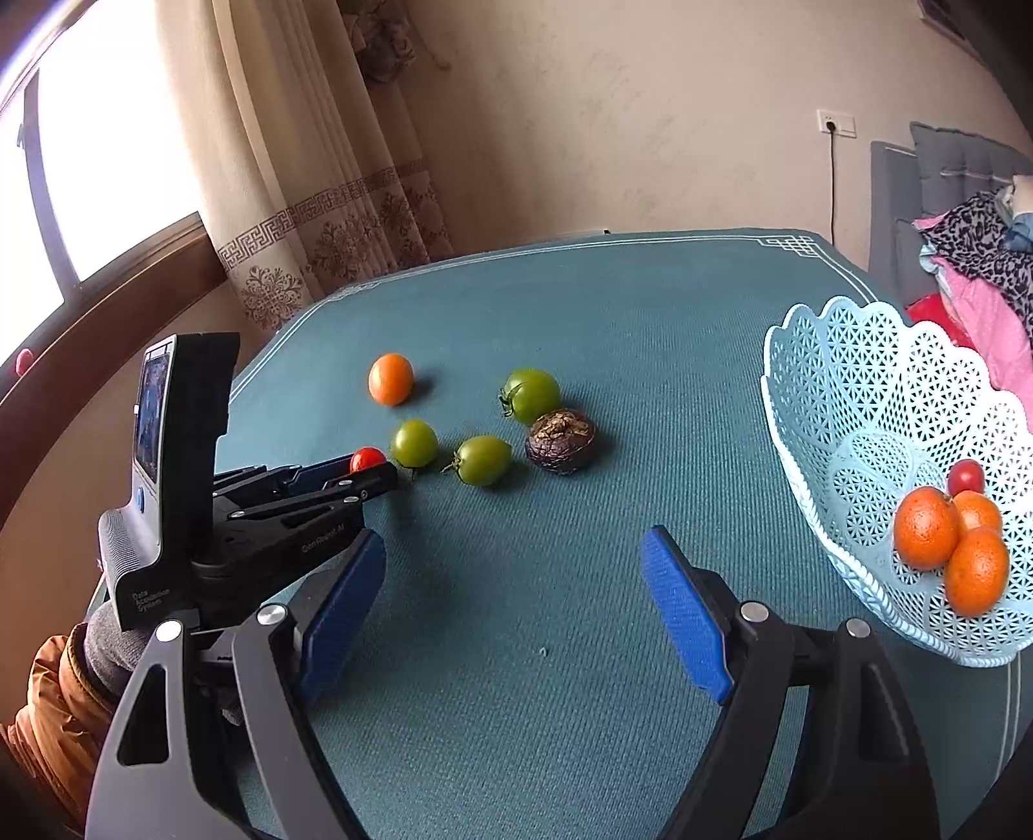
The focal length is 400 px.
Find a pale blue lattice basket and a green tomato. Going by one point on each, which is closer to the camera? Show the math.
Pale blue lattice basket: at (837, 433), depth: about 16.8 cm
Green tomato: at (529, 395), depth: about 23.3 cm
Depths: 16.8 < 23.3
Closer to the camera: pale blue lattice basket
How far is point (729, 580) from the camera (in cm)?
14.7
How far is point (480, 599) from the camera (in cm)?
17.5
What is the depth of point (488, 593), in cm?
17.7
